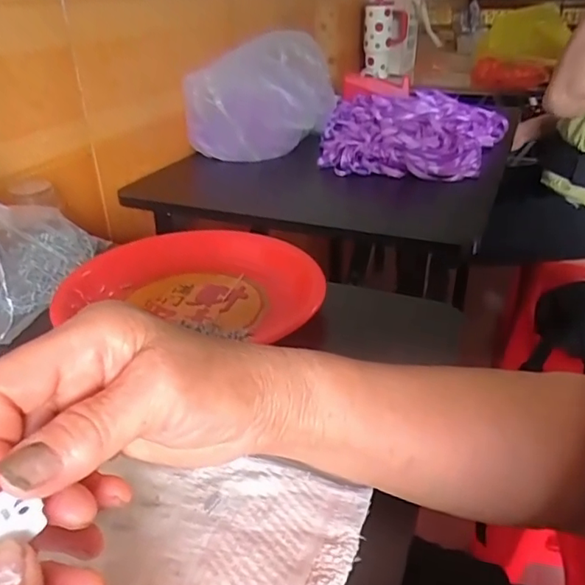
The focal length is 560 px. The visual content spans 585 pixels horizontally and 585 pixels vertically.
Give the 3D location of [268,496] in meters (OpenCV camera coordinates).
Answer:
(-0.013, 0.113, 0.309)

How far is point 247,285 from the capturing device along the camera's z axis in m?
0.533

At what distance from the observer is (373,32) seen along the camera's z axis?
1.583 metres

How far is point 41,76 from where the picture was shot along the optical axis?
0.634 metres

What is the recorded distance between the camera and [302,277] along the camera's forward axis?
1.642ft

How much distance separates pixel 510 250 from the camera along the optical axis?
1.301 metres

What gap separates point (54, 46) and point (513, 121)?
0.985m

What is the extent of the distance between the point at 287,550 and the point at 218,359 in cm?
11.6

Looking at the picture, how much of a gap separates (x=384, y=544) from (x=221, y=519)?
0.113 m

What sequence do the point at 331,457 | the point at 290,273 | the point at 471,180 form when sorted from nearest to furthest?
1. the point at 331,457
2. the point at 290,273
3. the point at 471,180

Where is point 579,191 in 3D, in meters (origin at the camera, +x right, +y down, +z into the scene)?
(0.624, -0.220, 1.209)

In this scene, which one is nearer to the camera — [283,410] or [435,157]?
[283,410]

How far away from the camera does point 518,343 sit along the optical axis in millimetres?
1080

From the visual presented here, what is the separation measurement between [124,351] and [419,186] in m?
0.665

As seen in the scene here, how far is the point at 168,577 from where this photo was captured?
0.882 feet

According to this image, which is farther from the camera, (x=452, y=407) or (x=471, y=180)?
(x=471, y=180)

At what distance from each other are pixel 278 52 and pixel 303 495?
2.486 feet

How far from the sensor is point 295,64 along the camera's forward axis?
890mm

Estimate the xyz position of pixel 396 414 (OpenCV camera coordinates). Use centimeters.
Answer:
(5.2, 6.1, 28.0)

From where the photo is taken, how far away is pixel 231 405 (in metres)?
0.227

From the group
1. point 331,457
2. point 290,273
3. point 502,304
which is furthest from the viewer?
point 502,304

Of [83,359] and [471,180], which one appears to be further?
[471,180]

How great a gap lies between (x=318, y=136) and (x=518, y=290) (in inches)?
28.15
